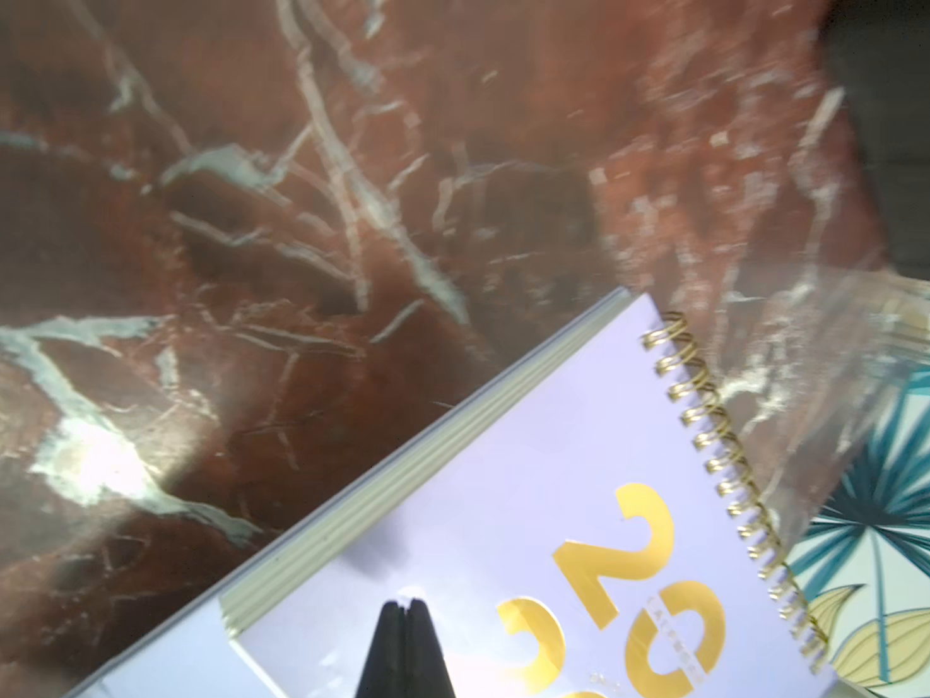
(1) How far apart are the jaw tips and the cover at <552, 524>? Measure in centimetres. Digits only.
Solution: 4.3
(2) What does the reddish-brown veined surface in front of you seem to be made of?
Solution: Polished stone, like marble
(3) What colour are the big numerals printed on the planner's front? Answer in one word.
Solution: Yellow
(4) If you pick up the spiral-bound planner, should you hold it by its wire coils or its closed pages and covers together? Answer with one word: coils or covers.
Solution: Covers
